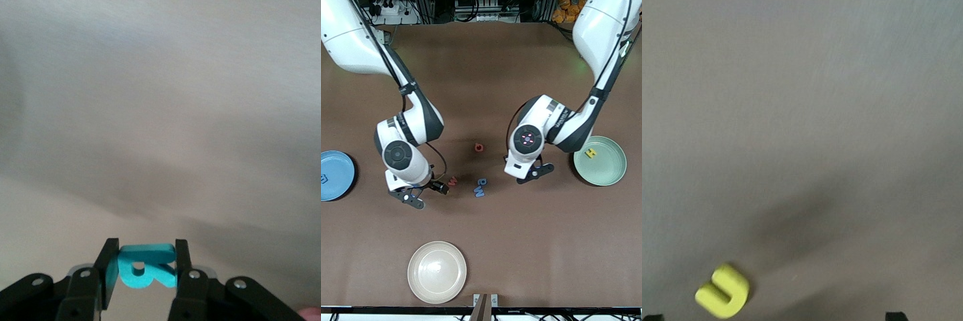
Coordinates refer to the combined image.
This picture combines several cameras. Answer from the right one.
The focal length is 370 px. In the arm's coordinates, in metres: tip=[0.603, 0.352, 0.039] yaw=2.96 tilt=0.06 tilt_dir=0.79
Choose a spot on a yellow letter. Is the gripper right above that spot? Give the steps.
Yellow letter: pixel (723, 289)
Spot straight below the gripper: (782, 278)
Error right in the picture ≈ -0.033 m
Error up in the picture ≈ -0.006 m
Picture right, in the arm's axes = (cos(yaw), sin(yaw)) = (cos(2.96), sin(2.96)) = (-0.984, 0.181)
Picture up, in the arm's axes = (-sin(yaw), cos(yaw)) = (-0.181, -0.984)
Move = error right * picture right + error up * picture up = -0.033 * (-0.984, 0.181) + (-0.006) * (-0.181, -0.984) = (0.034, 0.000) m
Target = tip + move = (0.603, 0.352) + (0.034, 0.000) = (0.637, 0.352) m
Length of the move = sqrt(0.034^2 + 0.000^2) = 0.034 m
Lined up (within 0.02 m)? 0.034 >= 0.02, so no
